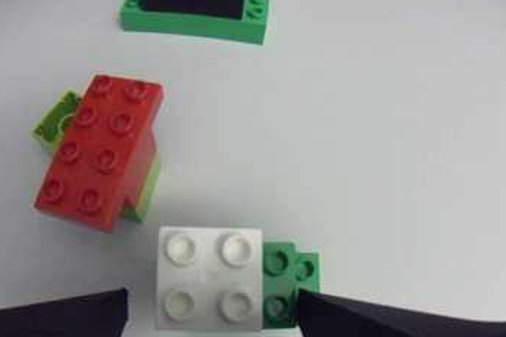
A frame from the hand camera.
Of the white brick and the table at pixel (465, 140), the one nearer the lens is the white brick.
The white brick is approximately 3 cm in width.
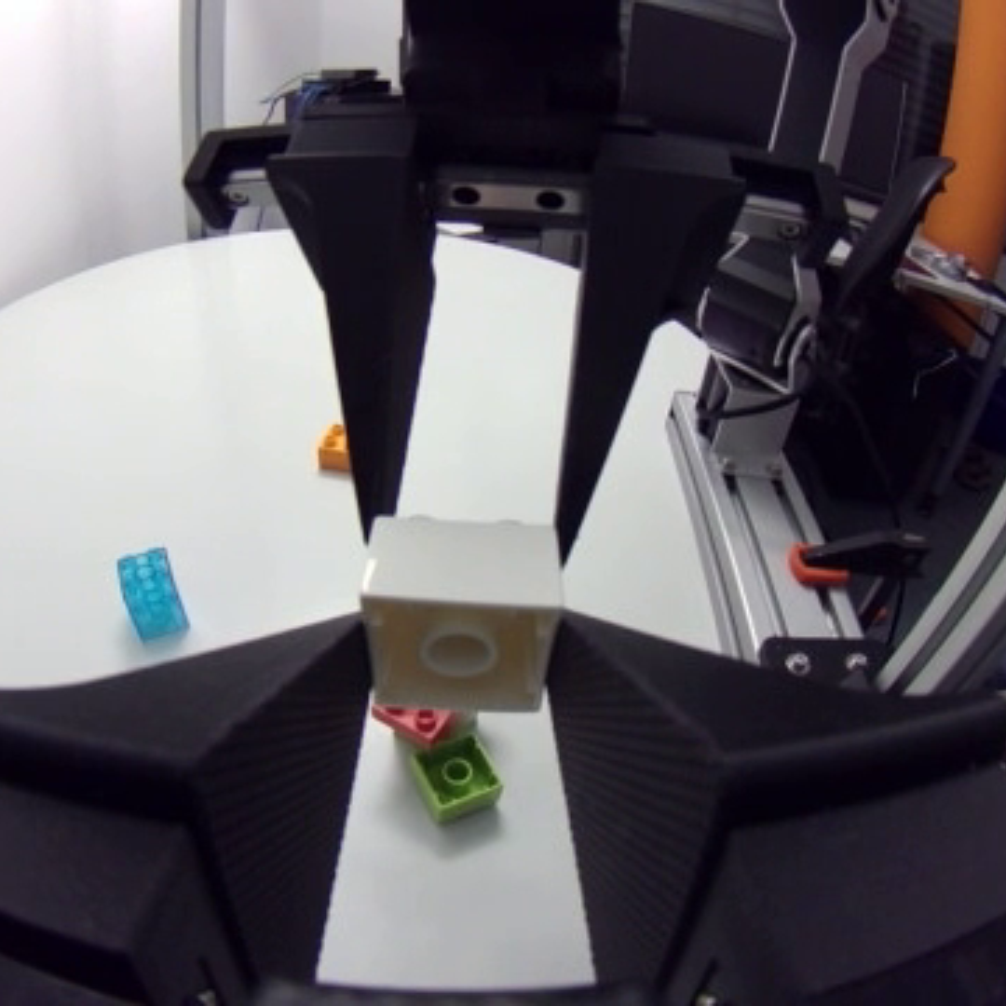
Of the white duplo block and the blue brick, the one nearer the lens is the white duplo block.
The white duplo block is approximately 3 cm in width.
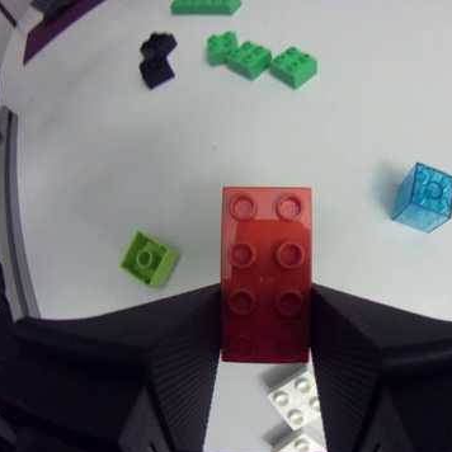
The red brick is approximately 3 cm in width.
